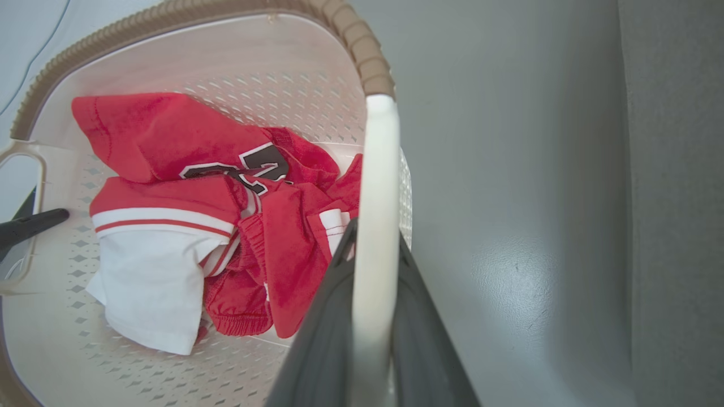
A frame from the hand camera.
Operator: For this image, determine the depth of the surface at (241,372). Report lengths in mm. No need to be exact.
Robot: 209 mm
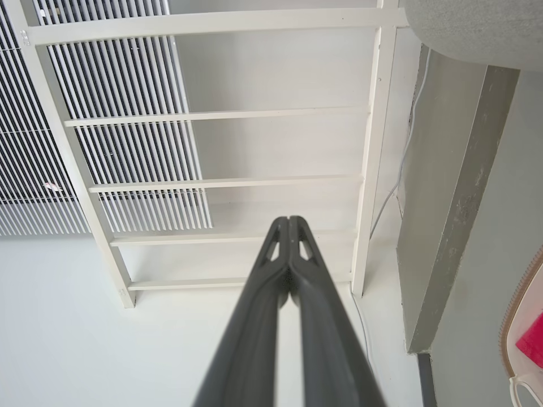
Operator: For this image, determine the depth of the surface at (276,209). Report lengths in mm. No need to be exact.
Robot: 1120 mm
